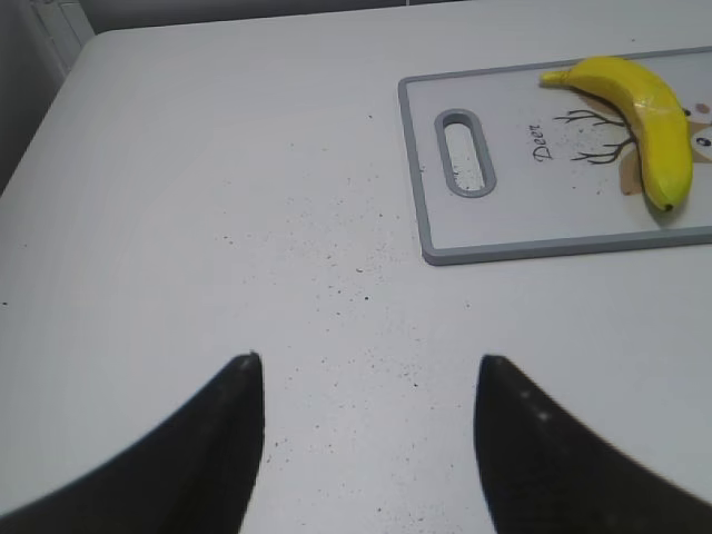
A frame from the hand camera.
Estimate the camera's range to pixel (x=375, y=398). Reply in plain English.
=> The camera is separated from pixel (x=375, y=398) by 0.349 metres.
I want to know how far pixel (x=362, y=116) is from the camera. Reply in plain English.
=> Seen from the camera, pixel (x=362, y=116) lies at a depth of 0.523 metres.
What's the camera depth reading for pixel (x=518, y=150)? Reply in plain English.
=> The range from the camera to pixel (x=518, y=150) is 0.467 metres.
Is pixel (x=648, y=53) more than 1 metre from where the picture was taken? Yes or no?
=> no
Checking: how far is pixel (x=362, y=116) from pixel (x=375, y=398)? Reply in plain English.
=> A string stretched from pixel (x=362, y=116) to pixel (x=375, y=398) would measure 0.283 metres.
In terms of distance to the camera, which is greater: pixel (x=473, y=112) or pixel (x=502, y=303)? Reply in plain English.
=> As for pixel (x=473, y=112) and pixel (x=502, y=303), the farther away is pixel (x=473, y=112).
